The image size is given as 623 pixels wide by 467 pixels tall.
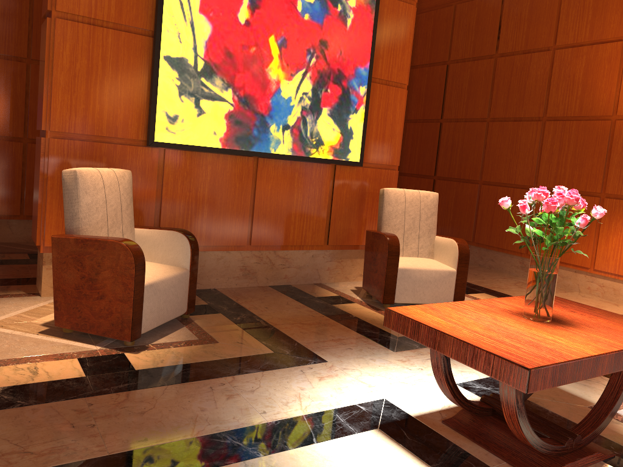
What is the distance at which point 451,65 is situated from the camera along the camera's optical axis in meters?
7.42

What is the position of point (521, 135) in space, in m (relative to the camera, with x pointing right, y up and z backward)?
(2.51, 0.91, -6.44)

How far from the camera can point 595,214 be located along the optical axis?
2.26m

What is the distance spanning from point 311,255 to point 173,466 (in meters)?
3.14

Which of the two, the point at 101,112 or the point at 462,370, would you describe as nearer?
the point at 462,370

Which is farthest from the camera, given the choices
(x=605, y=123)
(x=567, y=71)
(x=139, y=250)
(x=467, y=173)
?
(x=467, y=173)

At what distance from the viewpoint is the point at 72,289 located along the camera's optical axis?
3.07 metres

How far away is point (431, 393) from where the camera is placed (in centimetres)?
280

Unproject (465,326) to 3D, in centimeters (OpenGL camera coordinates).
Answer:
(62, -46, -217)

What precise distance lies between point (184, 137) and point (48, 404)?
2288 millimetres

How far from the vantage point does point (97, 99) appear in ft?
12.5

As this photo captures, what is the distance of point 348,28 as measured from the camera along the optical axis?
15.7 feet

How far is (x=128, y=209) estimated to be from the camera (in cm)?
354

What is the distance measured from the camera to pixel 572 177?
589 cm

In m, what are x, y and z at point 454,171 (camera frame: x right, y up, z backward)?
(1.94, 0.55, -7.31)

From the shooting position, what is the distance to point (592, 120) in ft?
18.8

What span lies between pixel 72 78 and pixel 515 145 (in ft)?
16.3

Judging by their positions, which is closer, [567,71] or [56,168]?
[56,168]

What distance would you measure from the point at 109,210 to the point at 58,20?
53.8 inches

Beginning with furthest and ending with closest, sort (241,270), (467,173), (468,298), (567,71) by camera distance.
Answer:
1. (467,173)
2. (567,71)
3. (468,298)
4. (241,270)

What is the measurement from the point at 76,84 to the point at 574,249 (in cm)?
511

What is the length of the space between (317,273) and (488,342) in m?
3.13

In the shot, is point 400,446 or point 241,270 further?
point 241,270
